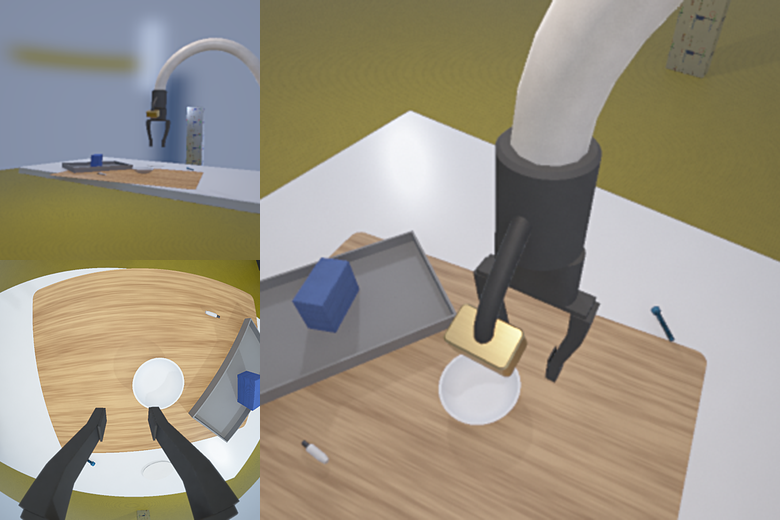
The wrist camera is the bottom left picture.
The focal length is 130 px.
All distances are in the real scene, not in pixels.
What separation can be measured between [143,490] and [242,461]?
450 millimetres

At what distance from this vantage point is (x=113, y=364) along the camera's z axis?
229 millimetres

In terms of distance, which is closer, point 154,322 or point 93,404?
point 154,322

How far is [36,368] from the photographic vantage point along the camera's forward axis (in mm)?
224

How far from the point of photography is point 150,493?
14.46 inches

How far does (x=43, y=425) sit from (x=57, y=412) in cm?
6.6

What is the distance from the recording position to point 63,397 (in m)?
0.244

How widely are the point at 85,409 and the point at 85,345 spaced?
12.6 centimetres

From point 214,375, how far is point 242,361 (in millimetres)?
100

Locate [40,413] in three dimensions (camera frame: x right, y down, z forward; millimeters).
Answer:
(-209, 55, 255)

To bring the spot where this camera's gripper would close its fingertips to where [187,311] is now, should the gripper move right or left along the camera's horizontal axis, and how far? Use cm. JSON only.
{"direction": "right", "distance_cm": 11.2}

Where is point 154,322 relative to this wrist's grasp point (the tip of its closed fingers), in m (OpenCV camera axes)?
(0.046, -0.144, 0.075)

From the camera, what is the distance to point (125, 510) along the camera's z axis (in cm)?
164.5

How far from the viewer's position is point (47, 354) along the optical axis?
0.216 metres

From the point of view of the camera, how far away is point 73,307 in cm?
19.3

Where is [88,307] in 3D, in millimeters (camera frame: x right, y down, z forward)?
(-74, -147, 195)

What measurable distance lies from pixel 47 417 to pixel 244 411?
52.0cm

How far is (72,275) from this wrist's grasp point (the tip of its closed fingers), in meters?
0.275

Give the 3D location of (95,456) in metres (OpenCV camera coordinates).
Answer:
(-0.087, 0.169, 0.296)

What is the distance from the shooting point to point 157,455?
30.1cm

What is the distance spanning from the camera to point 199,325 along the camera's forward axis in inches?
8.30

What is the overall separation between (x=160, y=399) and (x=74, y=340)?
0.195 m
